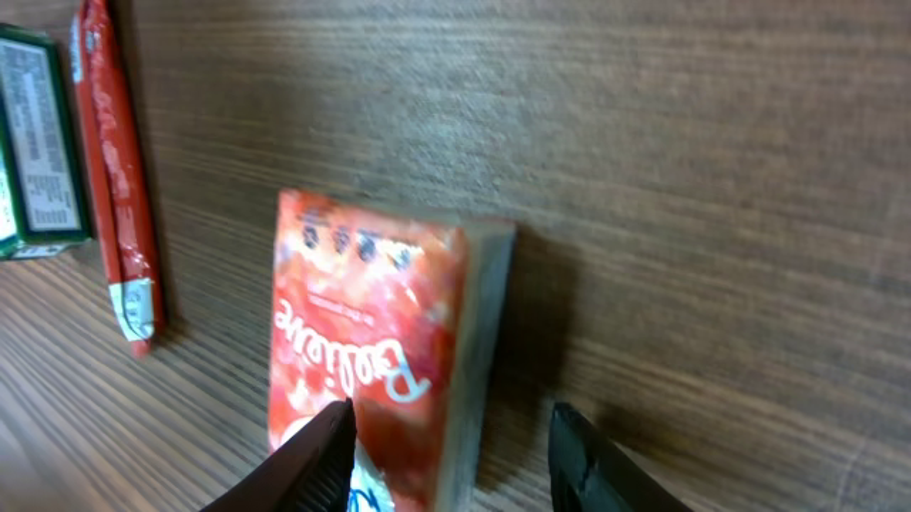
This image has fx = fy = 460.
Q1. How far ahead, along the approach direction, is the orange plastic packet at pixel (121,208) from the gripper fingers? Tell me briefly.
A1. Around 97 millimetres forward.

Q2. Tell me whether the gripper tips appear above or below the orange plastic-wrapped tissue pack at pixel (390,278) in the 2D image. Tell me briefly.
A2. In the 2D image, the gripper tips are below the orange plastic-wrapped tissue pack at pixel (390,278).

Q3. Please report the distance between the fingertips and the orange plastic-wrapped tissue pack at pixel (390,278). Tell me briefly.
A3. Around 34 millimetres to the orange plastic-wrapped tissue pack at pixel (390,278).

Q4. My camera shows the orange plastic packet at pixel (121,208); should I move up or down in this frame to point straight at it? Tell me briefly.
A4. Camera frame says up.

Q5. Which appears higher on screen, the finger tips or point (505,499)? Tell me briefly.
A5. The finger tips are higher in the 2D image.

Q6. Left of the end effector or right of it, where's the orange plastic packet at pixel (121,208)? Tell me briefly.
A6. Left, no doubt.

